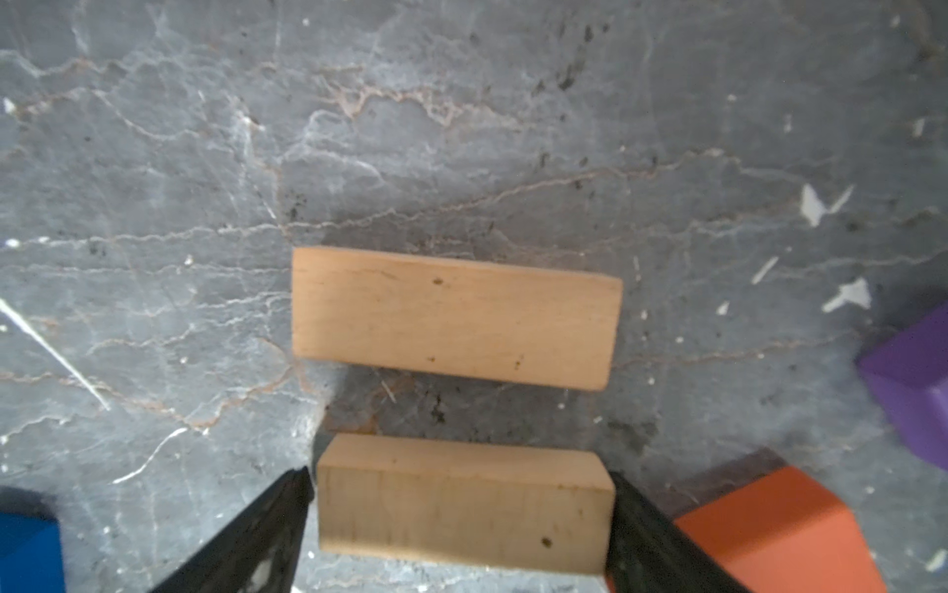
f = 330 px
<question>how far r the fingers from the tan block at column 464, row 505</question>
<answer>Approximately 0.7 inches.</answer>
